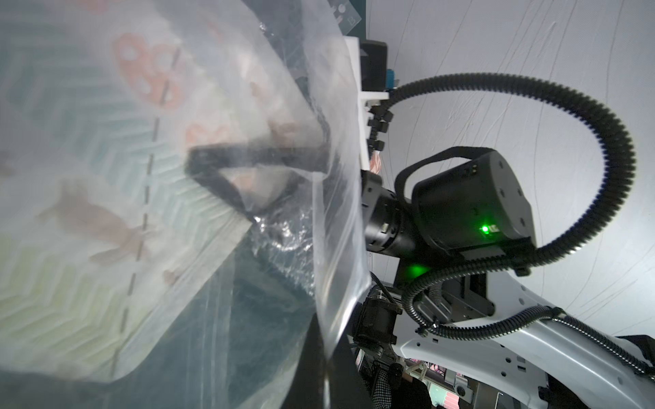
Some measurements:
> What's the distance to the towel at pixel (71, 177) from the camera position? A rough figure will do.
Looks like 4 inches.
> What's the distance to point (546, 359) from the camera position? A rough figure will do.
Looks like 9 inches.
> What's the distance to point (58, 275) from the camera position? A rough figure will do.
Looks like 4 inches.
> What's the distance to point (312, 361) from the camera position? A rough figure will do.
Looks like 3 inches.
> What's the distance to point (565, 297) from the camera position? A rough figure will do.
Looks like 23 inches.
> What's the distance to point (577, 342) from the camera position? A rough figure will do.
Looks like 9 inches.
